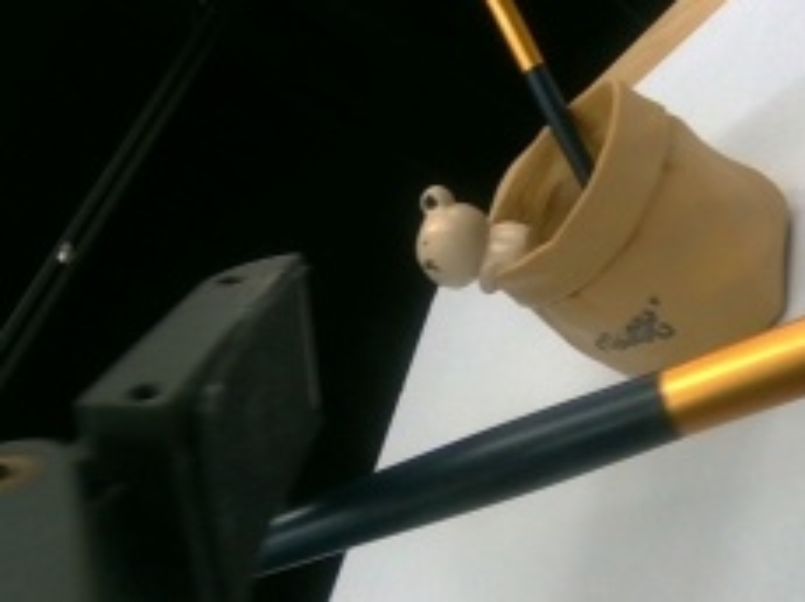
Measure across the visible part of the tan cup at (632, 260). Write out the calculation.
Real span ≈ 7.8 cm
Edges: (574, 348), (709, 148)
Apparent span = sqrt((709 - 574)^2 + (348 - 148)^2) = 241 px
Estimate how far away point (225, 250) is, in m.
1.203
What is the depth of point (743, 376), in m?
0.081
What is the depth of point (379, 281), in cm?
132.4
